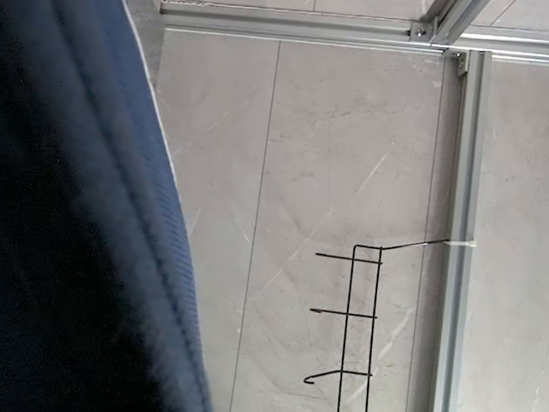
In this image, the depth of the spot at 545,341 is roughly 0.733 m.
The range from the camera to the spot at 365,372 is 0.734 m.
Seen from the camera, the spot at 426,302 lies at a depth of 0.740 m.
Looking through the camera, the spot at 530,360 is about 0.731 m away.
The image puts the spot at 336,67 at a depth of 0.764 m.
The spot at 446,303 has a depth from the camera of 0.717 m.
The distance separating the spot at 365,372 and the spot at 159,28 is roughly 0.578 m.
